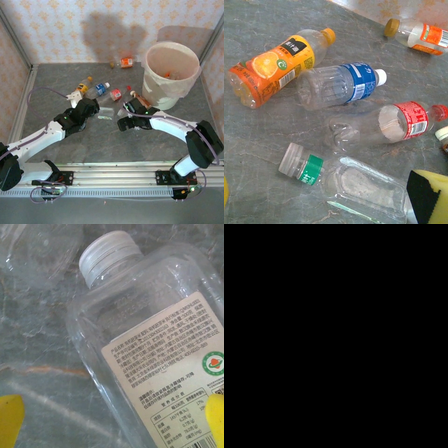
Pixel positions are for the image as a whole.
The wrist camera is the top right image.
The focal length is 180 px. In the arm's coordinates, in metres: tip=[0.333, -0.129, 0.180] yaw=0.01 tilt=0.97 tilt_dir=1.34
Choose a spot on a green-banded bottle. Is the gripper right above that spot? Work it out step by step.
Green-banded bottle: pixel (353, 179)
Spot straight below the gripper: (277, 197)
Gap right in the image ≈ 0.082 m
Gap up in the image ≈ 0.017 m
Image right, in the arm's axes = (cos(yaw), sin(yaw)) = (cos(0.01), sin(0.01)) = (1.000, 0.010)
Image up, in the arm's axes = (-sin(yaw), cos(yaw)) = (-0.010, 1.000)
Move = gap right · image right + gap up · image up = 0.082 · (1.000, 0.010) + 0.017 · (-0.010, 1.000) = (0.082, 0.018) m
Goal = tip + move = (0.333, -0.129) + (0.082, 0.018) = (0.415, -0.111) m
Distance to move = √(0.082² + 0.018²) = 0.084 m
Lined up (within 0.02 m)? 0.084 ≥ 0.02, so no
